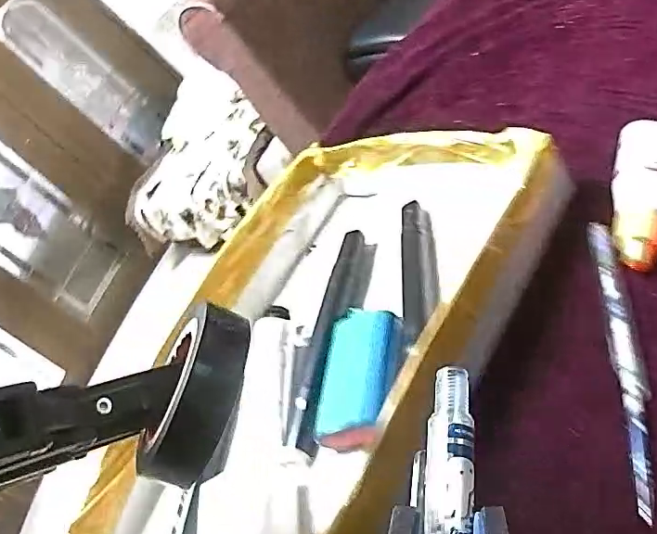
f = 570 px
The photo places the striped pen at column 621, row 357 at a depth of 18.2 cm.
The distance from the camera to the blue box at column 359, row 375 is 24.2 cm.
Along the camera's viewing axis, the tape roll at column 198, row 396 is 17.6 cm out.
